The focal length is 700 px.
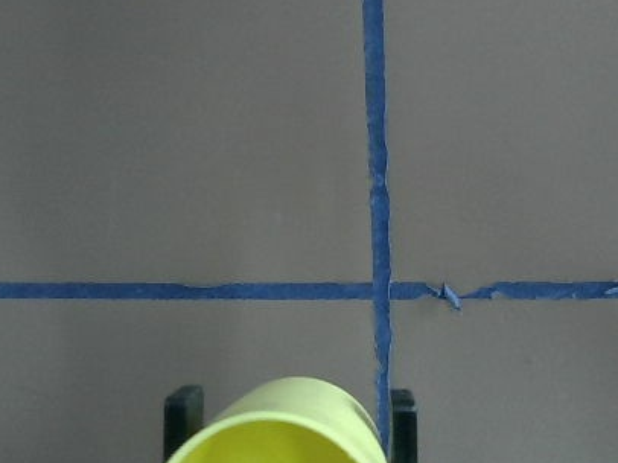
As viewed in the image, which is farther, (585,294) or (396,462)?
(585,294)

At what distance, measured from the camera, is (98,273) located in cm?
39.6

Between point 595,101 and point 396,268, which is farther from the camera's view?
point 396,268

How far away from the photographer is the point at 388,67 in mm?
349

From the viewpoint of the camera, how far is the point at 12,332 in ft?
1.353

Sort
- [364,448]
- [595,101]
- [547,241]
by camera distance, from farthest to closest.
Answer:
[547,241]
[595,101]
[364,448]

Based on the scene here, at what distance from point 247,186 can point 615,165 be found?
18.8 centimetres

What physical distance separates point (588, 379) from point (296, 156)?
0.657 ft

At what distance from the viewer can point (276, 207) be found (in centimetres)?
37.5

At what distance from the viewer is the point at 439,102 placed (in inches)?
13.82

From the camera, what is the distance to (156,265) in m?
0.391

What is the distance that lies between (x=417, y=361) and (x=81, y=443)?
20.8 cm

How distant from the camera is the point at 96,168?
1.243 ft

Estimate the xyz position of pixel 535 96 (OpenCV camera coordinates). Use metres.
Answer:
(0.112, -0.067, 0.345)

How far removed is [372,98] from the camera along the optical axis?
353 mm

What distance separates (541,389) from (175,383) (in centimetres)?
20.6

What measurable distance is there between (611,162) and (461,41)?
0.097 metres

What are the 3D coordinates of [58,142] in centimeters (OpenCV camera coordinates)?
(-13.4, -4.8, 37.7)

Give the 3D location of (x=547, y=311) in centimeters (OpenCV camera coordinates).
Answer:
(12.7, 4.3, 37.6)

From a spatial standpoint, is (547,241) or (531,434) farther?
(531,434)

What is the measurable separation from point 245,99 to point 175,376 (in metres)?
0.165

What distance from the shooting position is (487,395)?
15.48 inches

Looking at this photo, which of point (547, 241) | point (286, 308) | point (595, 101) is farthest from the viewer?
point (286, 308)
